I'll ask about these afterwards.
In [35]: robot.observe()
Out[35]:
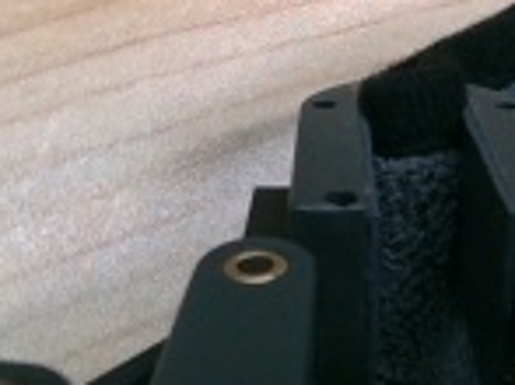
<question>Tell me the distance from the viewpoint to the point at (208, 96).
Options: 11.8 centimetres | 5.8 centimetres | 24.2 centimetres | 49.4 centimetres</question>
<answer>11.8 centimetres</answer>
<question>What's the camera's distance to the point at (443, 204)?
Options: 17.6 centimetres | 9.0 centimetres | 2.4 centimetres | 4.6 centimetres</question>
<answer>9.0 centimetres</answer>
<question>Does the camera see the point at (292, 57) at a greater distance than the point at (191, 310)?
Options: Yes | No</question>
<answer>Yes</answer>
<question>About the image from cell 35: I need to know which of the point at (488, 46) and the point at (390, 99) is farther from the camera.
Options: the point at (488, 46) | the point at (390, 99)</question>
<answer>the point at (488, 46)</answer>
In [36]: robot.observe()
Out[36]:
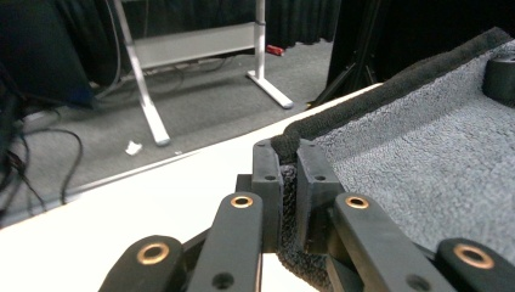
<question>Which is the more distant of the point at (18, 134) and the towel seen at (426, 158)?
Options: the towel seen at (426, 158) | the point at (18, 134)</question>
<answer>the point at (18, 134)</answer>
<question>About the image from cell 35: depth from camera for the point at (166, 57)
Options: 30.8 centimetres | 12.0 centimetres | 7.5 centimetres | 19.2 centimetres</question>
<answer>12.0 centimetres</answer>
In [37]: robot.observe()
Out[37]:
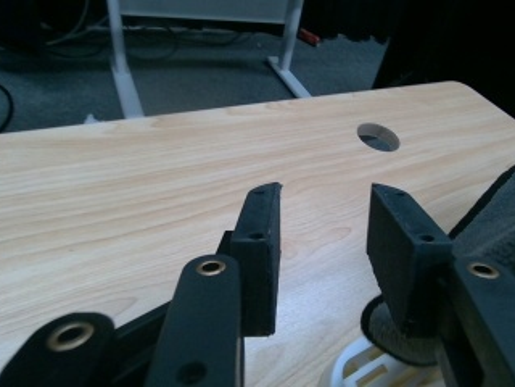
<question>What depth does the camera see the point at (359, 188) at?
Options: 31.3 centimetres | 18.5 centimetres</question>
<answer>31.3 centimetres</answer>
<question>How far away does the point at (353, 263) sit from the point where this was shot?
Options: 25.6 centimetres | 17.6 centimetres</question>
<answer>25.6 centimetres</answer>
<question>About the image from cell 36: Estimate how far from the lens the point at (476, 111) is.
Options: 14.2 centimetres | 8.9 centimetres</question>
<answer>14.2 centimetres</answer>
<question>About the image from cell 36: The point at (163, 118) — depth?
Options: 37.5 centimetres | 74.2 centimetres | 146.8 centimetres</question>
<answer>146.8 centimetres</answer>
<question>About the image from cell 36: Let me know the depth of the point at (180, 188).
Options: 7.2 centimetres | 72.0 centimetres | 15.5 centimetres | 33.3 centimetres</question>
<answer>33.3 centimetres</answer>
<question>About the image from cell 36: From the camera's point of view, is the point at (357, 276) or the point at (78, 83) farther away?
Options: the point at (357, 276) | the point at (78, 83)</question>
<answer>the point at (78, 83)</answer>
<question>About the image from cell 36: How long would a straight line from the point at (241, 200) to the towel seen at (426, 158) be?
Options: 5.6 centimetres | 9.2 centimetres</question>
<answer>9.2 centimetres</answer>
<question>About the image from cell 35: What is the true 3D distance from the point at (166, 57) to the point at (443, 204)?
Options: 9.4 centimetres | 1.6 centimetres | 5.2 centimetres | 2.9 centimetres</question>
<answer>5.2 centimetres</answer>
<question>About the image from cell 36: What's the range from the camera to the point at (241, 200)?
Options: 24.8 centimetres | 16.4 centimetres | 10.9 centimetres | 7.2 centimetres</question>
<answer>7.2 centimetres</answer>
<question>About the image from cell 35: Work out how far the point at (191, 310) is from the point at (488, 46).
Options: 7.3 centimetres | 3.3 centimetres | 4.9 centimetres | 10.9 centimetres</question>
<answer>7.3 centimetres</answer>
